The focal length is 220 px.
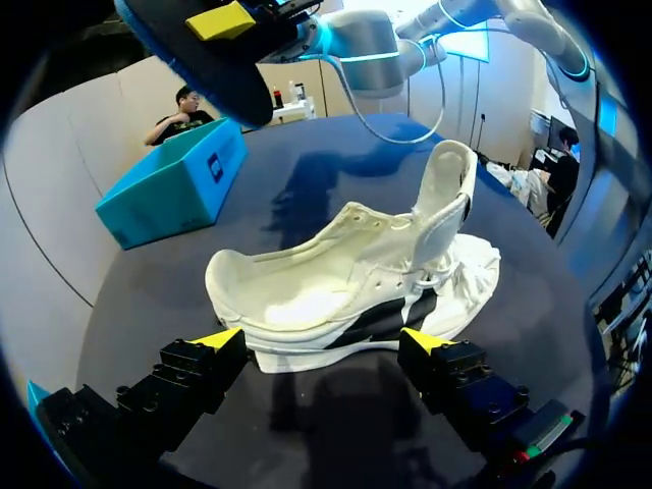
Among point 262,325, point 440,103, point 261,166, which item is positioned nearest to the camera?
point 262,325

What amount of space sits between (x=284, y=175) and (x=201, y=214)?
20.2 centimetres

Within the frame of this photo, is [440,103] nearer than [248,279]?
No

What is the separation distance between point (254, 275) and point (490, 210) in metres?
0.405

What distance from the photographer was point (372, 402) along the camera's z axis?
156 millimetres

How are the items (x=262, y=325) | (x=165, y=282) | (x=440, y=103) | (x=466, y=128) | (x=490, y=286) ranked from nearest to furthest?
(x=262, y=325)
(x=490, y=286)
(x=165, y=282)
(x=440, y=103)
(x=466, y=128)

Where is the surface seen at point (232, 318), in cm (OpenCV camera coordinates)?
(-6.0, 4.6, 12.9)

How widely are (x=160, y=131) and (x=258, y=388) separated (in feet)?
6.231

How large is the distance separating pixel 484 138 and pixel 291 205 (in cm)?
257.9

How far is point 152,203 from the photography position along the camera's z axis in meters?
0.298

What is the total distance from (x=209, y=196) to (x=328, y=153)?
0.315m

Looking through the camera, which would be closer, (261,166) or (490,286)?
(490,286)

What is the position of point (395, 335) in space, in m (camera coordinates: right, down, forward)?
(0.058, 0.069, 0.157)

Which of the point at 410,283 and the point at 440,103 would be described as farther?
the point at 440,103

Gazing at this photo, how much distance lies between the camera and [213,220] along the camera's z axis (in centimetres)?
36.0

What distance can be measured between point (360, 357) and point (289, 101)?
2.238 meters

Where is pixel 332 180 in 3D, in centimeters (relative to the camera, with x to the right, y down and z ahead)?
(1.7, -13.7, 41.3)

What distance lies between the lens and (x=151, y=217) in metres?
0.319

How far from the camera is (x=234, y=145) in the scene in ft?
1.629

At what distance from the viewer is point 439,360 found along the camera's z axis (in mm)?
65

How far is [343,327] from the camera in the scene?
0.136 metres

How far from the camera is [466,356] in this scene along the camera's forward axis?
2.38 inches

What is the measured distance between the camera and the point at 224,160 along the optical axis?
427 millimetres
